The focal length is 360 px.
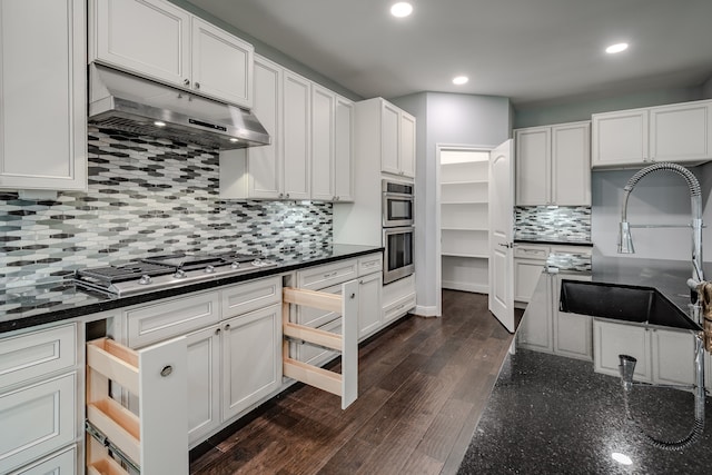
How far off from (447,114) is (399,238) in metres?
1.66

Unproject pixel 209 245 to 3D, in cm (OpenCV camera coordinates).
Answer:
(-103, 5, 251)

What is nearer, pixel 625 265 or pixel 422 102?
pixel 625 265

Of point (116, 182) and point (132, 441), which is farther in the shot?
point (116, 182)

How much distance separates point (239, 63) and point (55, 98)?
1079 millimetres

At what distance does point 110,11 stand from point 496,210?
3705 mm

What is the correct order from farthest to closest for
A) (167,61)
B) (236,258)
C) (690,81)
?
(690,81) > (236,258) > (167,61)

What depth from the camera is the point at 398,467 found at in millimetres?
1747

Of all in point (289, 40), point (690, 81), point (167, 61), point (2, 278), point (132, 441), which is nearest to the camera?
point (132, 441)

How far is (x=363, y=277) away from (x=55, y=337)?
2257 mm

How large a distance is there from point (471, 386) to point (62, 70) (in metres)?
2.94

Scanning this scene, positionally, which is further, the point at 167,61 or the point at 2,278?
the point at 167,61

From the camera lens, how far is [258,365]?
2125 millimetres

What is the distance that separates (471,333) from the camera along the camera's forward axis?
3.70 m

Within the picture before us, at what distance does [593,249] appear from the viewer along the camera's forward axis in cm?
451

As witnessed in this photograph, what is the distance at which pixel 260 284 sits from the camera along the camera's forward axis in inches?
83.7

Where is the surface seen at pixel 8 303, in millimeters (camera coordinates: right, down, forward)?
(-1303, 246, 1339)

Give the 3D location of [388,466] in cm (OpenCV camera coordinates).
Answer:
(16, 112, 175)

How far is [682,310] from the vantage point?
3.99ft

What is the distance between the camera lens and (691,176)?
1324 mm

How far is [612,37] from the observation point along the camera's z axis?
2932mm

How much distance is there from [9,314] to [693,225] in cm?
252

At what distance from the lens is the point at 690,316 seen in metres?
1.16
